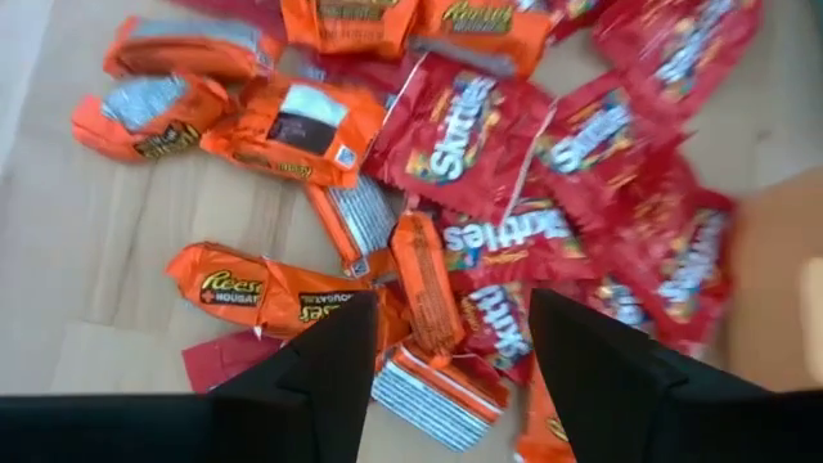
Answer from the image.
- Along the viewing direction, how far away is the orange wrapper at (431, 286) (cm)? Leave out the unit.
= 18.0
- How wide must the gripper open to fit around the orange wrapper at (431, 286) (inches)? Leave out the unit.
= 0.8
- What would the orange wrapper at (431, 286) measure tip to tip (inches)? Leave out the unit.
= 2.6
